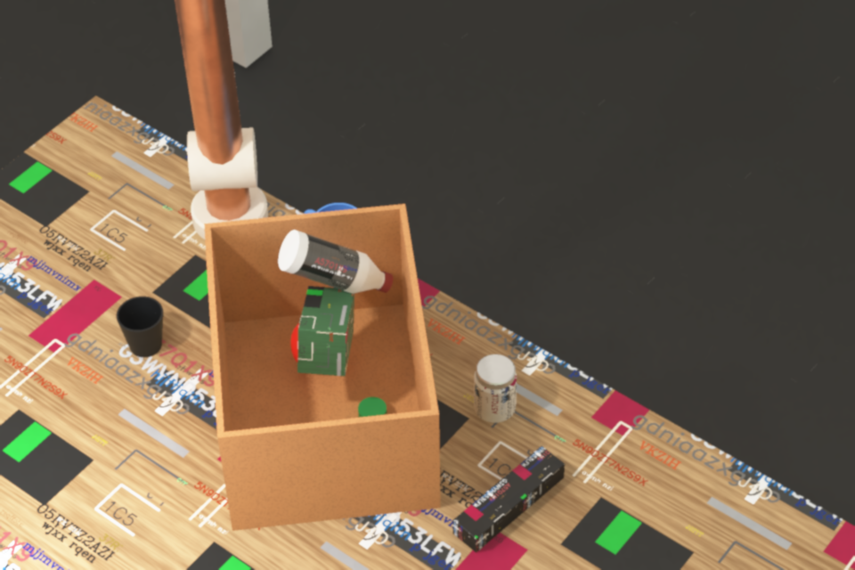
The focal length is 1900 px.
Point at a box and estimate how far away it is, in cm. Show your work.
Position in the image: (325, 331)
Opposite edges: (298, 328), (352, 333)
Apparent size = √((352 − 298)² + (333 − 328)²) = 54 px
True size ≈ 8.1 cm
Depth = focal length × true size / apparent size = 1900 × 8.1 / 54 = 285.0 cm
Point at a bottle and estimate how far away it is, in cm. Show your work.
Position in the image: (331, 264)
Opposite edges: (281, 247), (391, 284)
Apparent size = √((391 − 281)² + (284 − 247)²) = 116 px
True size ≈ 17.6 cm
Depth = focal length × true size / apparent size = 1900 × 17.6 / 116 = 288.3 cm
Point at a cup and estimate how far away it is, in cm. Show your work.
Position in the image: (142, 325)
Opposite edges: (139, 297), (139, 356)
Apparent size = 356 − 297 = 59 px
True size ≈ 9.2 cm
Depth = focal length × true size / apparent size = 1900 × 9.2 / 59 = 296.3 cm
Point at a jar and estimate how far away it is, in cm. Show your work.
Position in the image: (494, 388)
Opposite edges: (495, 354), (495, 421)
Apparent size = 421 − 354 = 67 px
True size ≈ 10.3 cm
Depth = focal length × true size / apparent size = 1900 × 10.3 / 67 = 292.1 cm
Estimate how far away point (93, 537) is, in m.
2.714
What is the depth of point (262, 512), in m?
2.694
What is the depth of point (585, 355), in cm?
389.3
